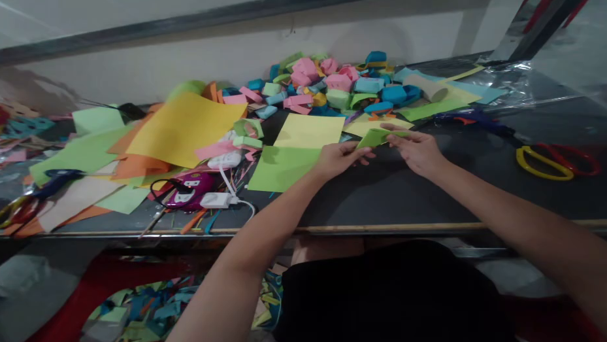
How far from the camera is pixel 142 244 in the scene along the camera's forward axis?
1098 mm

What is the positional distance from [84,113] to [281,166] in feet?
2.489

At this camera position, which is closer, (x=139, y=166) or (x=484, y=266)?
(x=139, y=166)

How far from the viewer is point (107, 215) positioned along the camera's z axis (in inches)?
18.28

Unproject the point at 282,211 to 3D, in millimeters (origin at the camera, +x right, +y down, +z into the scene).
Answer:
(-32, 82, 320)

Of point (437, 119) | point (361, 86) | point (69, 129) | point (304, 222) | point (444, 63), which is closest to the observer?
point (304, 222)

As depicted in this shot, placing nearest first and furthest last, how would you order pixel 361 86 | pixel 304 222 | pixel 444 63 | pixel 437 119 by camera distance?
pixel 304 222 → pixel 437 119 → pixel 361 86 → pixel 444 63

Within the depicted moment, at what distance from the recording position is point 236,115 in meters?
0.574

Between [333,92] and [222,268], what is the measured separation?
535 millimetres

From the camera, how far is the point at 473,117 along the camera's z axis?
1.415ft

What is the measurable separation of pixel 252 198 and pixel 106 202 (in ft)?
1.197

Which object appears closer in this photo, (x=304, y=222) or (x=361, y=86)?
(x=304, y=222)

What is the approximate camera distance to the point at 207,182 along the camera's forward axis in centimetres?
44.4

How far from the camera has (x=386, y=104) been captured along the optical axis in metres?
0.505

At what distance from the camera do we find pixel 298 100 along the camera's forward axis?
0.522 m

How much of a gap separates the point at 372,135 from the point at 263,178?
24.7cm

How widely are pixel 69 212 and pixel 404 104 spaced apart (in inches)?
34.02

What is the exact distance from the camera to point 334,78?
52.5 centimetres

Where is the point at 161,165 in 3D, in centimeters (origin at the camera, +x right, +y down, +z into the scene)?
(-33.4, -1.8, 49.7)

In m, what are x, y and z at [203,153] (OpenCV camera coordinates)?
(-0.228, -0.051, 0.479)

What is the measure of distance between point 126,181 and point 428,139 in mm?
681

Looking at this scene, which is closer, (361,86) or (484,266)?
(361,86)

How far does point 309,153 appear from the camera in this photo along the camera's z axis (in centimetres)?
47.1
